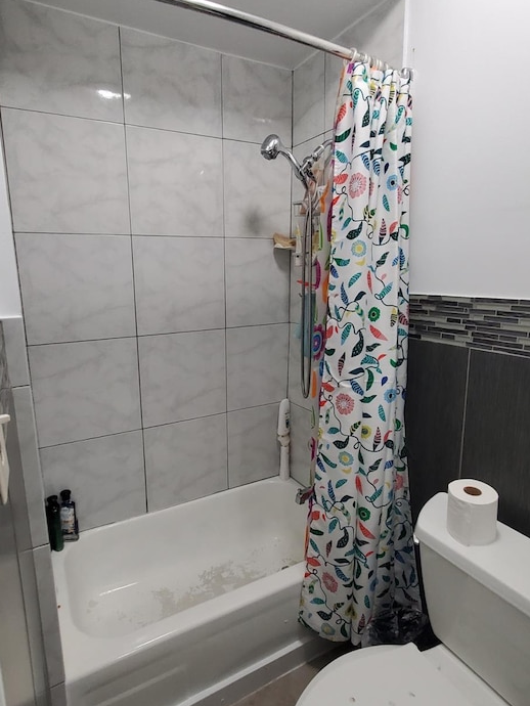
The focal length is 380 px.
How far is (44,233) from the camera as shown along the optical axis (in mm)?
1335

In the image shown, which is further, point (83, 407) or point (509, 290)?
point (83, 407)

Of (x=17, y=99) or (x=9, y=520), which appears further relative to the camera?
(x=17, y=99)

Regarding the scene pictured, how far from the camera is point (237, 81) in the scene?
1.56 metres

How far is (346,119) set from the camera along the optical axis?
110cm

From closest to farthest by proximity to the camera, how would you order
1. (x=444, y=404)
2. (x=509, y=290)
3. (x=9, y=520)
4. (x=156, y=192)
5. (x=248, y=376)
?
1. (x=9, y=520)
2. (x=509, y=290)
3. (x=444, y=404)
4. (x=156, y=192)
5. (x=248, y=376)

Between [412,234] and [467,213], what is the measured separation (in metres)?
0.19

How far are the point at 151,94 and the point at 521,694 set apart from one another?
2.07 m

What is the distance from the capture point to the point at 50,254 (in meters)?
1.36

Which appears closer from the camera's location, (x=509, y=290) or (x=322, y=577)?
(x=509, y=290)

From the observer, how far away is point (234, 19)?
0.97 meters

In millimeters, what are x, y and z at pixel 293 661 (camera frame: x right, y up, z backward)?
(96, -1080, -1414)

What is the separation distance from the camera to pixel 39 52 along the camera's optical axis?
1.23 meters

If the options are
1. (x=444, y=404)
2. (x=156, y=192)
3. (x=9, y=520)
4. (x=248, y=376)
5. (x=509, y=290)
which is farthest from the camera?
(x=248, y=376)

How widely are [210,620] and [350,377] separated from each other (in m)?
0.84

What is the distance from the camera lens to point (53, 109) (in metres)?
1.28

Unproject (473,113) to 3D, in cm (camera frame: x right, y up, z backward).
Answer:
(57, 67, -104)

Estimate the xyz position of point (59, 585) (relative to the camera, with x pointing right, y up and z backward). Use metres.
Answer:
(-0.72, -0.81, -1.36)

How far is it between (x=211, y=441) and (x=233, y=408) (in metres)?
0.18

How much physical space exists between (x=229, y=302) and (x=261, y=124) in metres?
0.80

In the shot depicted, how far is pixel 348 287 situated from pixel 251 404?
2.96ft

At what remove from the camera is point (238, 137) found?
1.61m

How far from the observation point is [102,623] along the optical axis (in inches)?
57.5
